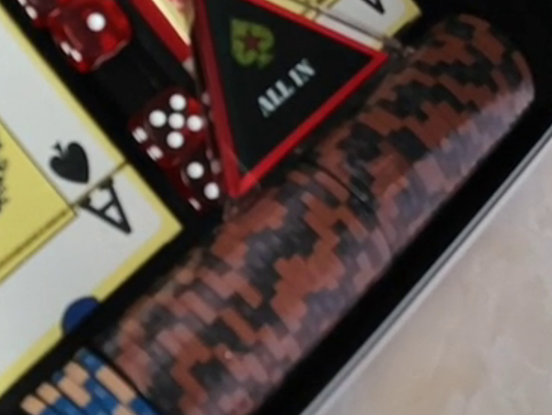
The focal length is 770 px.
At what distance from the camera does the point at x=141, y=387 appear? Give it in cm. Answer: 16.6
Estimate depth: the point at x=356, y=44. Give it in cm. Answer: 20.5
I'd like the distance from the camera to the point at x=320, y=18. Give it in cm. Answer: 20.2
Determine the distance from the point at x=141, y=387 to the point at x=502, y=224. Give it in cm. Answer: 14.5
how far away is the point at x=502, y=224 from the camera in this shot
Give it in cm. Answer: 25.8
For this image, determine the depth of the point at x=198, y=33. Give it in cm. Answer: 19.0
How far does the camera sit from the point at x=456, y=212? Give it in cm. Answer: 21.5
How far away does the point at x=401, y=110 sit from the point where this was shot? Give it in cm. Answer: 19.7
